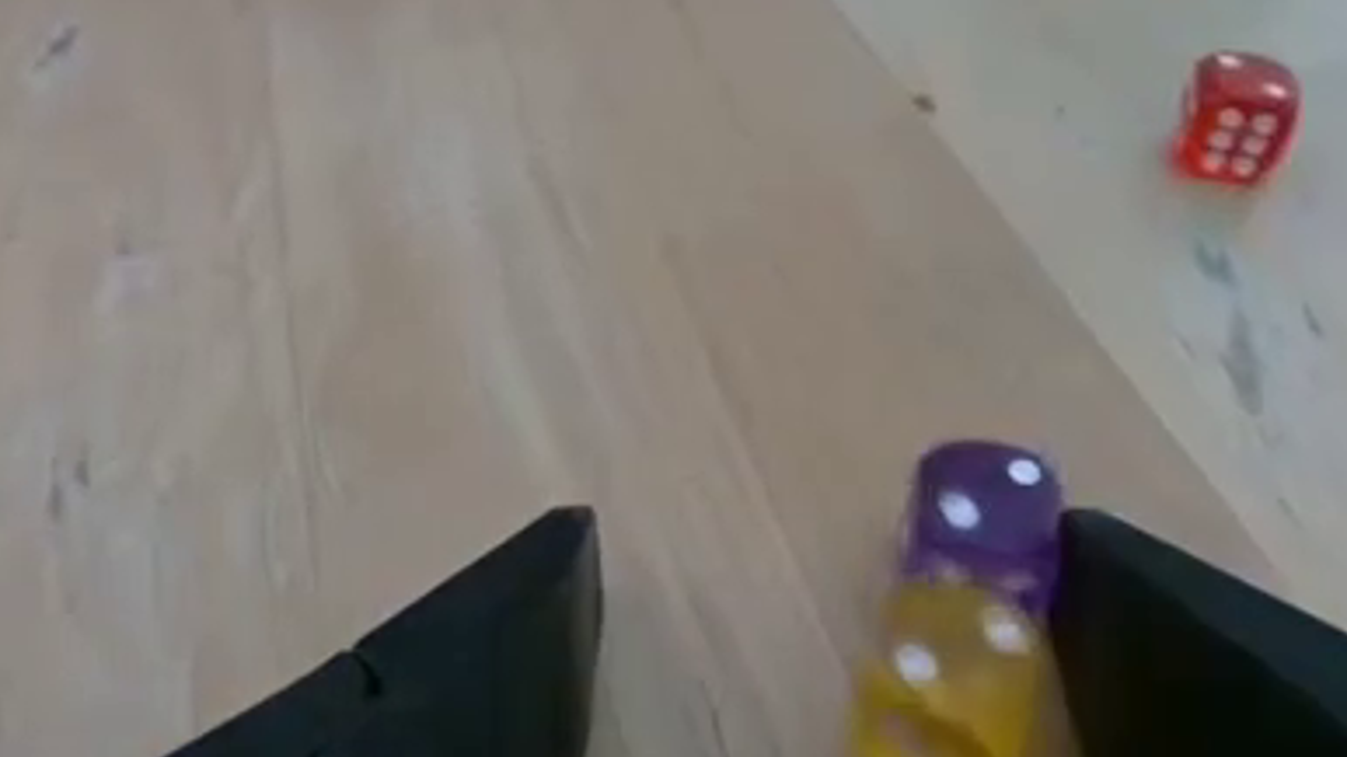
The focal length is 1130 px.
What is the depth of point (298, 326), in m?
0.13
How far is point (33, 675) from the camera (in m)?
0.10
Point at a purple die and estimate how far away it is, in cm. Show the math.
Position in the image: (992, 486)
Endpoints: (908, 502), (1057, 539)
Span in pixels = √((1057 - 908)² + (539 - 502)²) = 154 px
Actual span ≈ 1.4 cm
Distance from the camera = focal length · actual span / span in pixels = 1130 · 1.4 / 154 = 10.3 cm
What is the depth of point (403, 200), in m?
0.15
